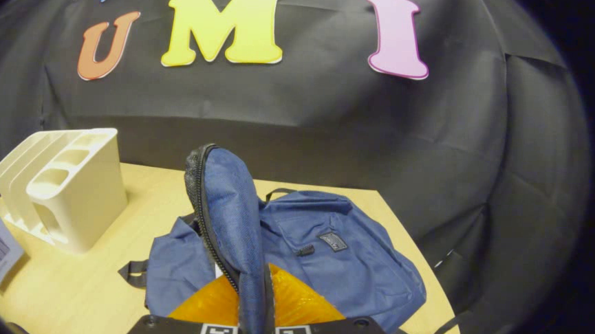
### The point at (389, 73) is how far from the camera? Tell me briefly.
I'd say 49 centimetres.

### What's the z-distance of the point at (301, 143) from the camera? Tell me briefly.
Looks like 58 centimetres.

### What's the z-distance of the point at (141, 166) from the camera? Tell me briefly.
60 centimetres from the camera.

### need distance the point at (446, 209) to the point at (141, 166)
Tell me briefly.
99 centimetres or so.

